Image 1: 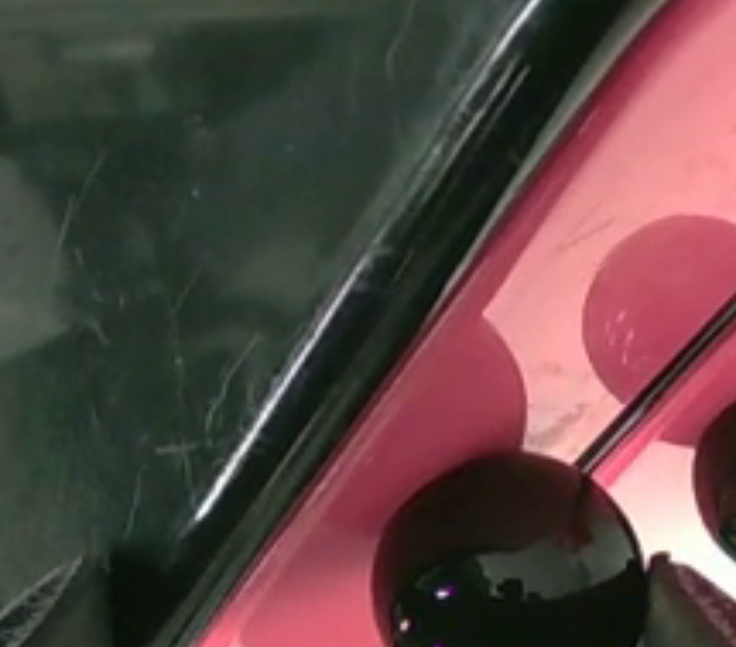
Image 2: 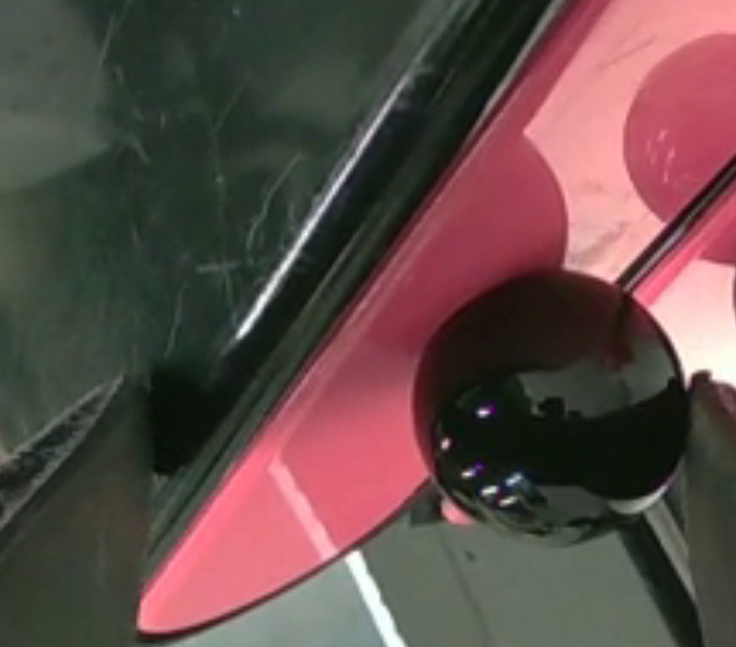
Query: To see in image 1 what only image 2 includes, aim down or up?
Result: down
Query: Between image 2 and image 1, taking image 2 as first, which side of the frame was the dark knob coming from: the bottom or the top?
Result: the top
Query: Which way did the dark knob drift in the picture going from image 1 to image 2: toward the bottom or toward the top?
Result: toward the top
